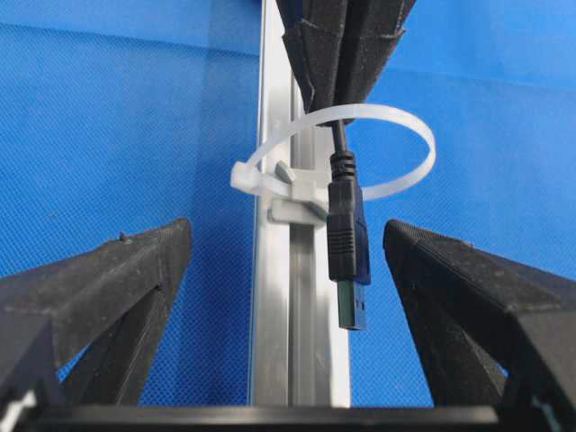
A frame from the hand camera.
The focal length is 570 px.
Could you figure out which of the spot at pixel (126, 328) and the spot at pixel (565, 180) is farther away? Return JSON. Answer: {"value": "spot at pixel (565, 180)"}
How far back from the lens is the spot at pixel (251, 305) in cm? Return JSON. Answer: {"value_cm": 19.8}
Which is the more distant of the spot at pixel (190, 264) and the spot at pixel (438, 340)? Return JSON. Answer: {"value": "spot at pixel (190, 264)"}
depth of the spot at pixel (248, 220)
Report lengths in cm. Return JSON. Answer: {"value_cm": 22.7}
Could you estimate how far the spot at pixel (547, 211) is from the camera in cm? Return JSON. Answer: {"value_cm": 24.9}
